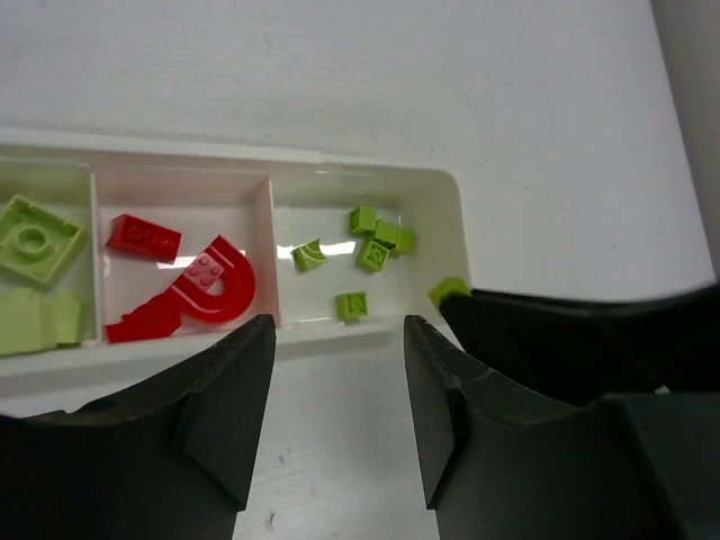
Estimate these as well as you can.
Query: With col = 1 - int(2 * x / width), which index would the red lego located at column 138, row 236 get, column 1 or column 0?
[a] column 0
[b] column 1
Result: b
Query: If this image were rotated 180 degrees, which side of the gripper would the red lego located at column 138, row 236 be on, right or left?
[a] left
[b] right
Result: b
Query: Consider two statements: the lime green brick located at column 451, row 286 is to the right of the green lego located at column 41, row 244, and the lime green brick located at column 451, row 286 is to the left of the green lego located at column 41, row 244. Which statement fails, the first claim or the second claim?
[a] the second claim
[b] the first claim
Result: a
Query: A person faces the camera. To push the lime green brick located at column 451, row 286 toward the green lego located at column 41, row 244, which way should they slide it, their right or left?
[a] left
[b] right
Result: b
